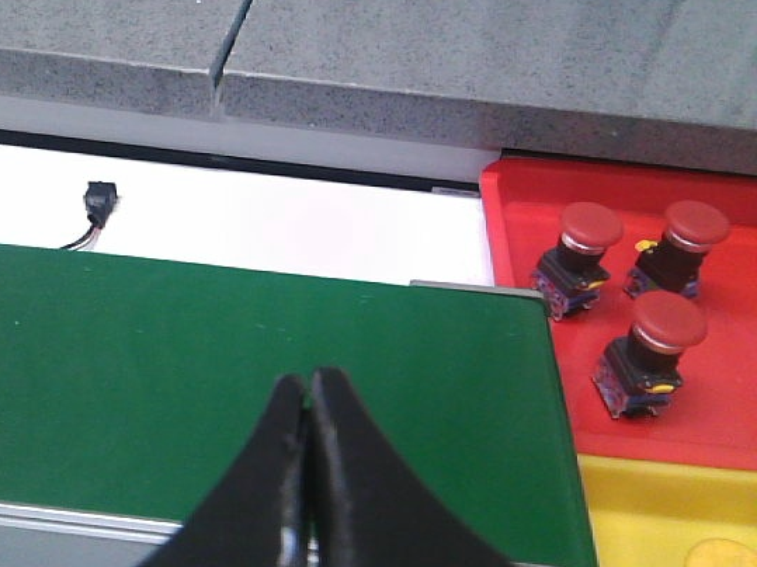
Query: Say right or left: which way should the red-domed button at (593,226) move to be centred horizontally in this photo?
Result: left
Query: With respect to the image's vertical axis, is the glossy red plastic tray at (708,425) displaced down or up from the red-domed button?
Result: down
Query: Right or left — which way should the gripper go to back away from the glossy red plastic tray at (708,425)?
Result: left
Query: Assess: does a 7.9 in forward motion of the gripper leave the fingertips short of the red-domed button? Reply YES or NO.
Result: YES
